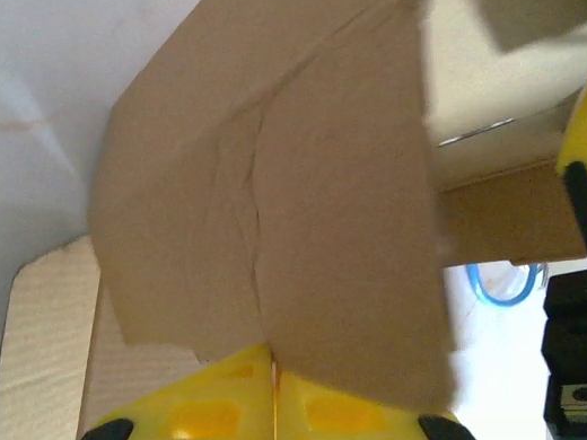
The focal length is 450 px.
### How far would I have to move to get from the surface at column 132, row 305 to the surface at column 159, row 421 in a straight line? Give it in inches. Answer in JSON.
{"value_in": 4.1}

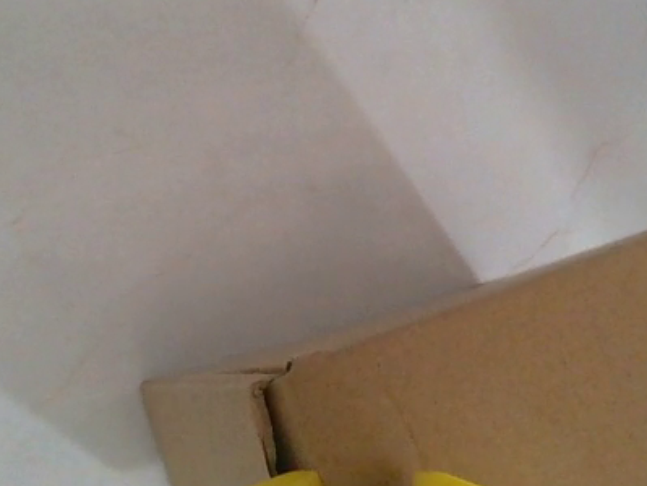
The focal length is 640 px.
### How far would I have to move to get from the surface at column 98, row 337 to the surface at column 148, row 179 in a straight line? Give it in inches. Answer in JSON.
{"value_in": 2.3}

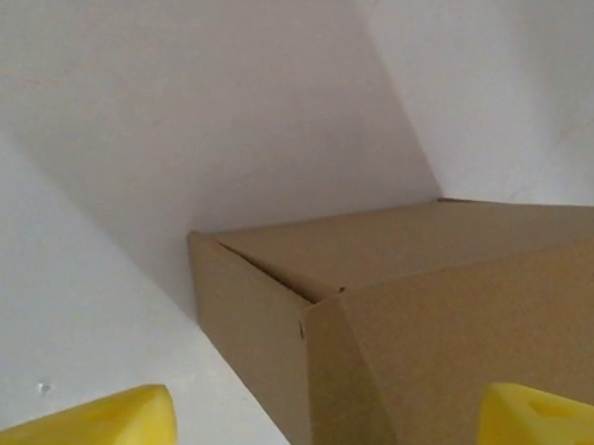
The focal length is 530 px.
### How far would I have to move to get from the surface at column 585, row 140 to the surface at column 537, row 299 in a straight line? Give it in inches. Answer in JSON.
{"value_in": 10.7}

